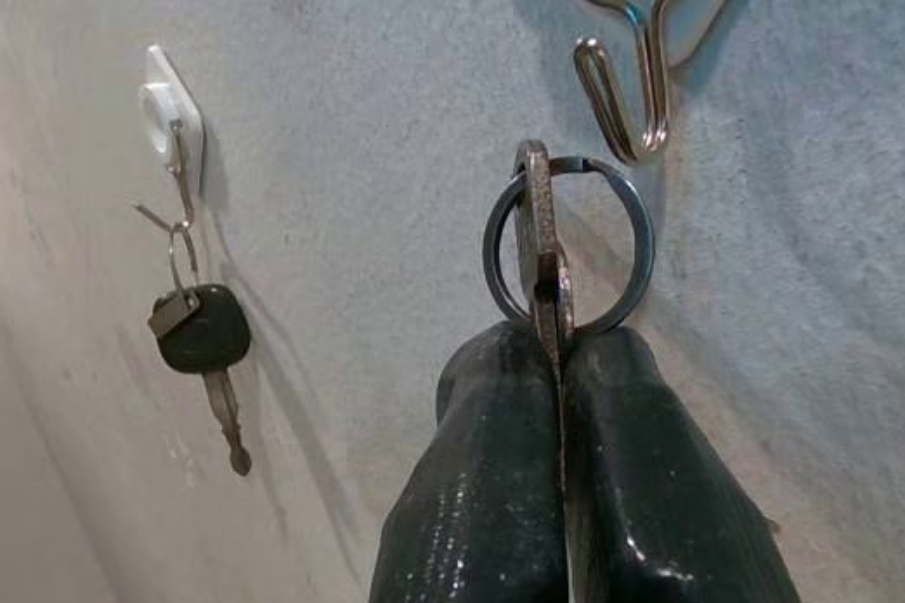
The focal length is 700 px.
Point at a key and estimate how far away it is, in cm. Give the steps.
Position in the image: (207, 342)
Endpoints: (191, 287), (237, 472)
Size in the image = sqrt((237 - 191)^2 + (472 - 287)^2) = 191 px
Actual size ≈ 7.8 cm
Distance from the camera = focal length * actual size / size in the image = 700 * 7.8 / 191 = 28.6 cm
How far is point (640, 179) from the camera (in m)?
0.111
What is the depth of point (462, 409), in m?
0.081
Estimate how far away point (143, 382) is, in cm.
45.3
